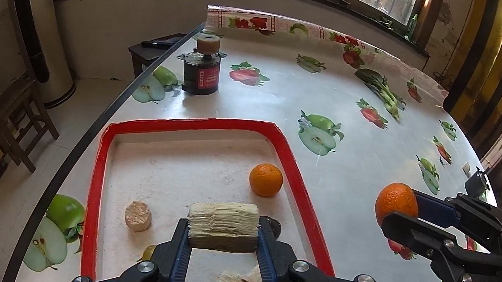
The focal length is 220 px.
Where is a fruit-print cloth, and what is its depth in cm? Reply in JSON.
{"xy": [341, 161], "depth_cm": 27.9}
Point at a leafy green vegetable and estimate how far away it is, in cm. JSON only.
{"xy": [382, 94], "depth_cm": 40.7}
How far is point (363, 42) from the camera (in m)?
0.424
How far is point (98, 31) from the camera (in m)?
1.269
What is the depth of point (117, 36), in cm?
130.0
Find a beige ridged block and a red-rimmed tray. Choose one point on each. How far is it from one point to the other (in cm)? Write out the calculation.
Beige ridged block: pixel (222, 226), depth ≈ 10.9 cm
Red-rimmed tray: pixel (299, 183), depth ≈ 22.0 cm
Offset in the image plane ≈ 8.1 cm
Depth offset = 22.0 - 10.9 = 11.1 cm
Straight-line distance = √(offset in the image plane² + depth offset²) = √(8.1² + 11.1²) = 13.7 cm
